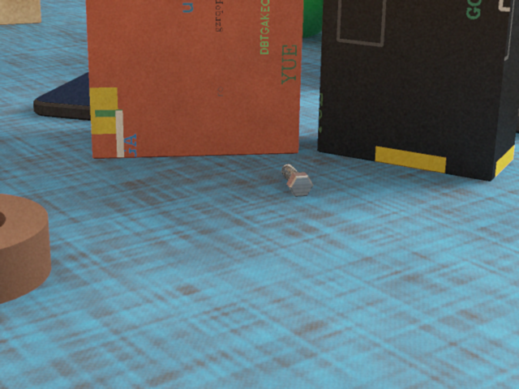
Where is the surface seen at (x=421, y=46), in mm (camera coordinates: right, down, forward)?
(73, -67, 431)

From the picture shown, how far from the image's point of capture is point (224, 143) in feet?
1.52

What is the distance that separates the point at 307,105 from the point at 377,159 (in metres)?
0.11

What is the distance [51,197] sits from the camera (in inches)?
15.99

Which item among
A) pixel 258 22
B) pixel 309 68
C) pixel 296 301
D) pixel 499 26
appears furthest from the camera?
pixel 309 68

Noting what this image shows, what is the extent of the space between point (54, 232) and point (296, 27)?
15.5 centimetres

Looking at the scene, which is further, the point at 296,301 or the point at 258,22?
the point at 258,22

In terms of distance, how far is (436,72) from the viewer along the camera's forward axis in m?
0.43

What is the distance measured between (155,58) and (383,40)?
10.6 centimetres

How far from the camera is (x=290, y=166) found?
0.43 meters

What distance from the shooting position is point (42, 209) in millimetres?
339

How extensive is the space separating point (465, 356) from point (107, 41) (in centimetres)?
23.3

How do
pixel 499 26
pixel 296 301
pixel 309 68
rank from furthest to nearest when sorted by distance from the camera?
pixel 309 68
pixel 499 26
pixel 296 301

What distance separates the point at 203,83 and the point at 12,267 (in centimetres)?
16.8

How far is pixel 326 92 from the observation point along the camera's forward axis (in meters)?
0.46

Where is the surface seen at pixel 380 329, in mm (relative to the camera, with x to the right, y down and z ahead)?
(38, 42, 299)

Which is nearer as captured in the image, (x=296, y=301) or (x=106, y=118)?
(x=296, y=301)

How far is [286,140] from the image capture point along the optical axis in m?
0.47

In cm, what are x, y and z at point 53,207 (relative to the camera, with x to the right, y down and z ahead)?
(-8.5, 0.5, 39.5)

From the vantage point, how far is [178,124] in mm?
456

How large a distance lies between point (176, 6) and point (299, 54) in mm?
62

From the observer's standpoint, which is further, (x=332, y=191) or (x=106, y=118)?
(x=106, y=118)

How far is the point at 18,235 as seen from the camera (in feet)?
1.04
